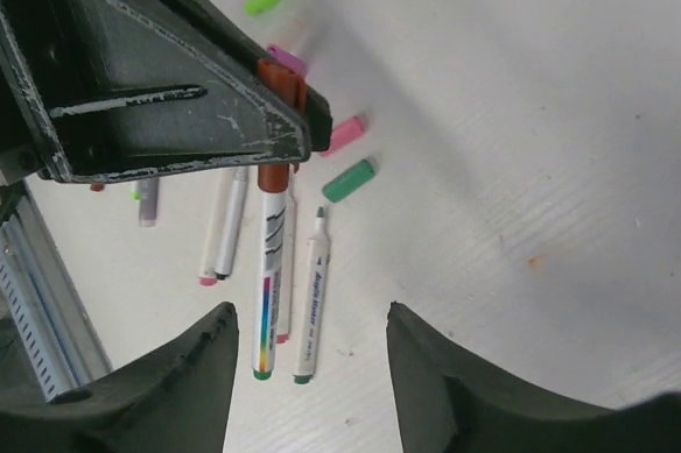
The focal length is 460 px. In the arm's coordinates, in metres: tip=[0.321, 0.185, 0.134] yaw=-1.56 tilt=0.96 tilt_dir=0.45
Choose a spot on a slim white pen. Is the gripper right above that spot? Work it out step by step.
Slim white pen: at (320, 243)
Where the gripper would land: (427, 284)
Offset right in the picture: about -0.065 m
Offset up in the picture: about 0.022 m
Picture right, in the arm's axes = (cos(yaw), sin(yaw)) = (cos(-1.56), sin(-1.56)) = (0.011, -1.000)
Picture up, in the arm's axes = (-sin(yaw), cos(yaw)) = (1.000, 0.011)
Move = offset right * picture right + offset up * picture up = -0.065 * (0.011, -1.000) + 0.022 * (1.000, 0.011) = (0.021, 0.065) m
Target = tip + move = (0.321, 0.185) + (0.021, 0.065) = (0.342, 0.250) m
Distance to move = sqrt(0.021^2 + 0.065^2) = 0.068 m
Lined up (within 0.02 m)? 0.068 >= 0.02, so no
